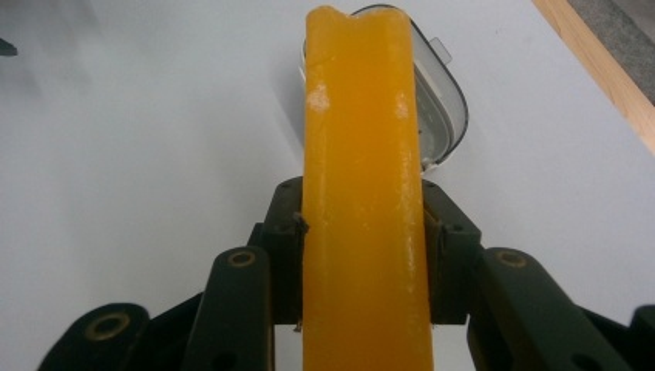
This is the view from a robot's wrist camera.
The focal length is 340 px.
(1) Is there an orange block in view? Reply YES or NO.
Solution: YES
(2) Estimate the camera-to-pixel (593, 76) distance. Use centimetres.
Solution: 30.9 cm
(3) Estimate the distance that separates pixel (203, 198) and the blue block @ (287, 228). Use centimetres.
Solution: No blue block in view, so I can't say.
